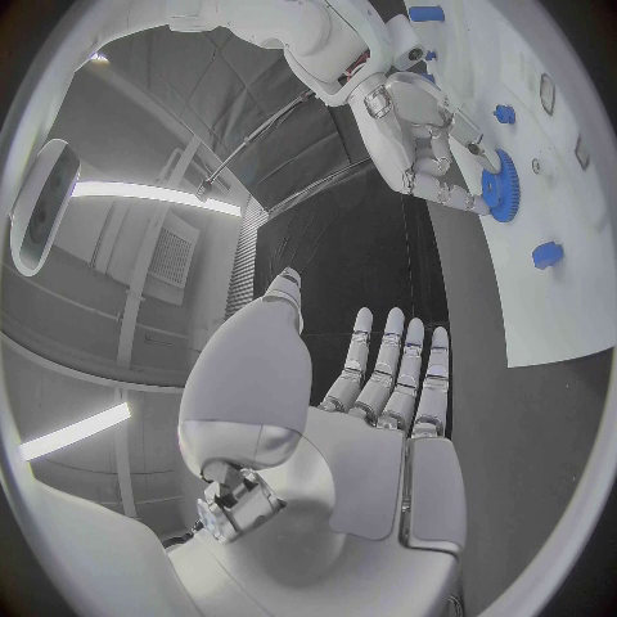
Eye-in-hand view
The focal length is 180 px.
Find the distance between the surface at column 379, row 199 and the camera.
Around 31.5 in.

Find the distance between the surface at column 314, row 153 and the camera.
Around 41.1 in.

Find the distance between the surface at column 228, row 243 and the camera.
Around 82.9 in.

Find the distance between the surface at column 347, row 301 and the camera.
Around 33.1 in.

